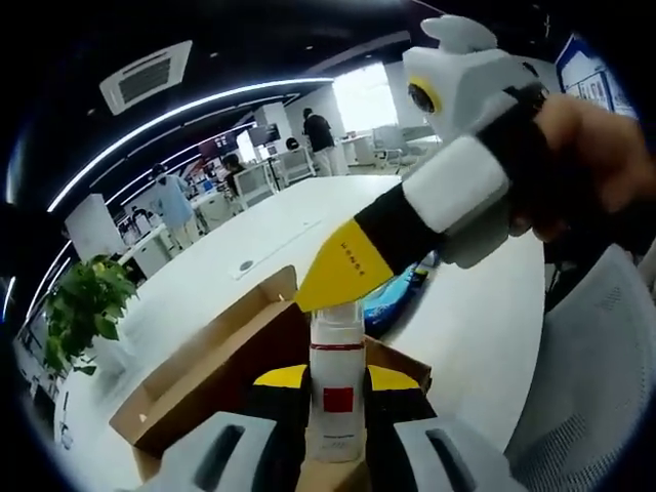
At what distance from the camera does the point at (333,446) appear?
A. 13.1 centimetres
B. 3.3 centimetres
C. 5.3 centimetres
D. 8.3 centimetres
D

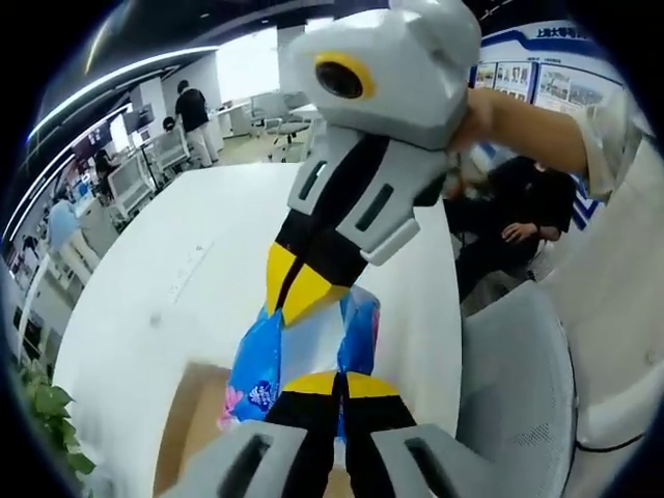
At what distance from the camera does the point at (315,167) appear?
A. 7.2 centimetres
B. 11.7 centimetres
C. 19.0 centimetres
B

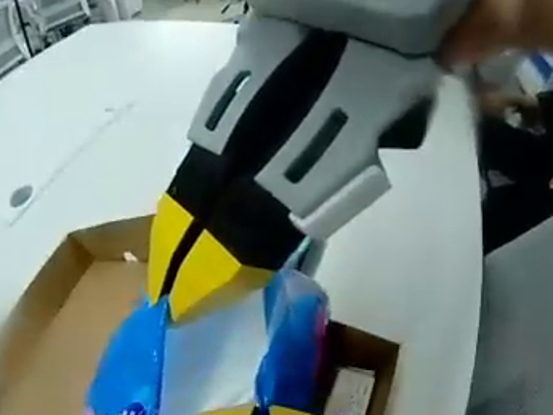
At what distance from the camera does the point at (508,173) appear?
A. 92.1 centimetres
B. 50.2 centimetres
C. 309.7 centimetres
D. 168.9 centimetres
A

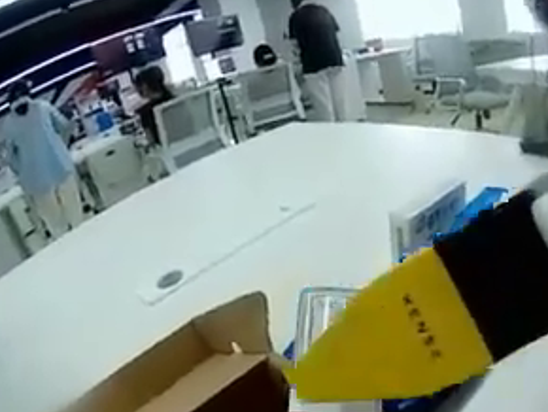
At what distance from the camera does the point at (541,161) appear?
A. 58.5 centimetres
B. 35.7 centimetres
A

